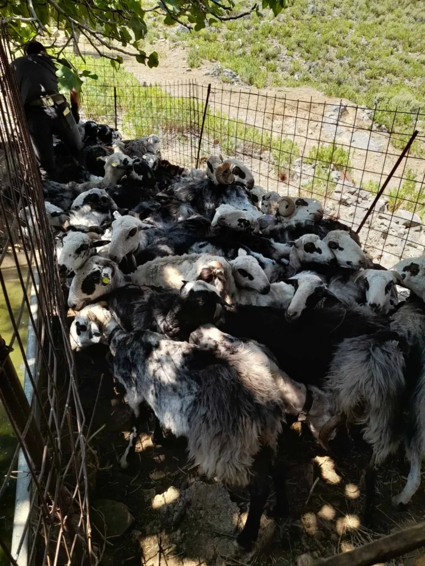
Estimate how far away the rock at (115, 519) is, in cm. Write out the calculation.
Edge pixels: (92, 517), (133, 517)
Actual size ≈ 28.7 cm
Size in pixels = 133 - 92 = 41 px
Focal length ≈ 410 px
Distance from the camera = focal length * actual size / size in pixels = 410 * 28.7 / 41 = 287.0 cm
